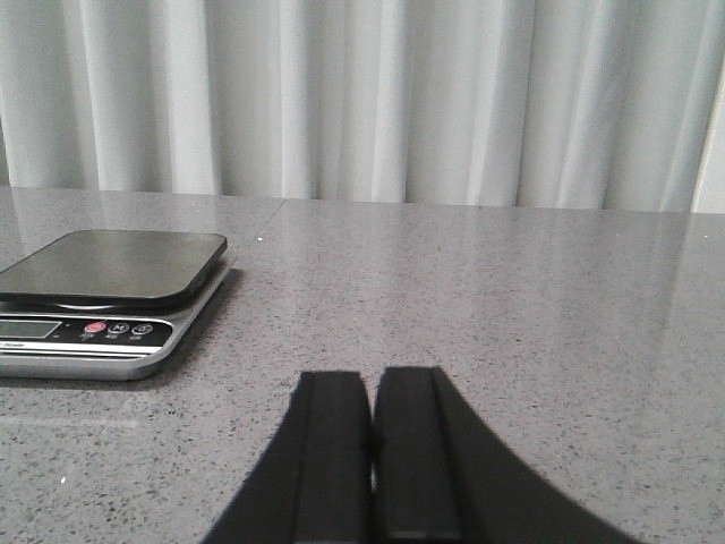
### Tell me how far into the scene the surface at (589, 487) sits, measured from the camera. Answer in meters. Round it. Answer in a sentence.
From the lens, the surface at (589, 487) is about 0.26 m away.

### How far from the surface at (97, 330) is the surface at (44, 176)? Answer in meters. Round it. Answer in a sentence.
The surface at (44, 176) and the surface at (97, 330) are 0.58 m apart.

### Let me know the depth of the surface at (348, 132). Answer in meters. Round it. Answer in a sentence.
The distance from the camera to the surface at (348, 132) is 0.78 m.

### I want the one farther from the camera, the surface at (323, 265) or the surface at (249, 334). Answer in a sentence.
Between the surface at (323, 265) and the surface at (249, 334), the object deeper in the scene is the surface at (323, 265).

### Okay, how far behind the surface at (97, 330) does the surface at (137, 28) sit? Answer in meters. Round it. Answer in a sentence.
How much farther the surface at (137, 28) is than the surface at (97, 330) from the camera: 0.41 m.

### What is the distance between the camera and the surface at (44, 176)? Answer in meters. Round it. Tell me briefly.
The surface at (44, 176) sits 0.82 m from the camera.

